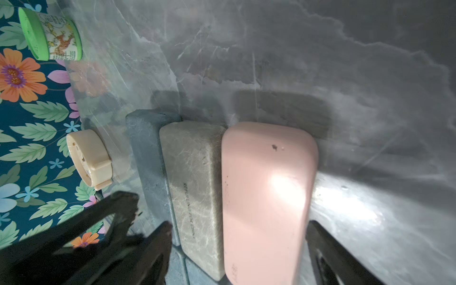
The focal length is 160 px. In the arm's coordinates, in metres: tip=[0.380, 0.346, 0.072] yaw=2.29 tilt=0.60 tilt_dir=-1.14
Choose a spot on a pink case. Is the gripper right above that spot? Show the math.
Pink case: at (266, 197)
Spot straight below the gripper: (254, 203)
Gap right in the image ≈ 0.009 m
Gap up in the image ≈ 0.008 m
Image right, in the arm's axes = (cos(yaw), sin(yaw)) = (cos(2.29), sin(2.29)) = (-0.659, 0.752)
Image up, in the arm's axes = (-sin(yaw), cos(yaw)) = (-0.752, -0.659)
Move = gap right × image right + gap up × image up = 0.009 × (-0.659, 0.752) + 0.008 × (-0.752, -0.659) = (-0.012, 0.001) m
Goal = tip + move = (0.380, 0.346) + (-0.012, 0.001) = (0.368, 0.347) m
Length of the move = √((-0.012)² + 0.001²) = 0.012 m
Lined up (within 0.02 m)? 0.012 < 0.02, so yes
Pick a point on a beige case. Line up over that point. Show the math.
Beige case: at (192, 173)
Spot straight below the gripper: (254, 203)
Gap right in the image ≈ -0.059 m
Gap up in the image ≈ 0.007 m
Image right, in the arm's axes = (cos(yaw), sin(yaw)) = (cos(2.29), sin(2.29)) = (-0.659, 0.752)
Image up, in the arm's axes = (-sin(yaw), cos(yaw)) = (-0.752, -0.659)
Move = gap right × image right + gap up × image up = -0.059 × (-0.659, 0.752) + 0.007 × (-0.752, -0.659) = (0.034, -0.049) m
Goal = tip + move = (0.380, 0.346) + (0.034, -0.049) = (0.414, 0.297) m
Length of the move = √(0.034² + (-0.049)²) = 0.060 m
Lined up to begin with (within 0.02 m)? 0.060 ≥ 0.02, so no
